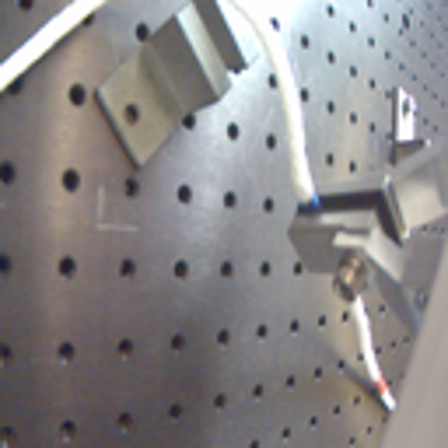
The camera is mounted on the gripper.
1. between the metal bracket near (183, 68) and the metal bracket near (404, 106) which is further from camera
The metal bracket near (404, 106)
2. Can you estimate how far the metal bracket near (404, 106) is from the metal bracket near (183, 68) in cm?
21.6 cm
